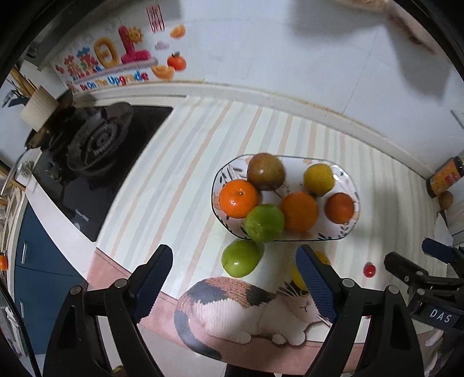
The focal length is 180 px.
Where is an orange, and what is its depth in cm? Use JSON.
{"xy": [239, 197], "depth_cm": 26.3}
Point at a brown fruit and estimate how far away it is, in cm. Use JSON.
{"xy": [266, 170], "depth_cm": 26.6}
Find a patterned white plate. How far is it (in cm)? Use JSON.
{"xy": [324, 230], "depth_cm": 27.7}
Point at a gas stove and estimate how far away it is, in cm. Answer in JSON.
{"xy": [103, 161], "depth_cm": 36.6}
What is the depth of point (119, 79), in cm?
43.9
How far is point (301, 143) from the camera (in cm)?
36.6
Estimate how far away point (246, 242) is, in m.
0.26
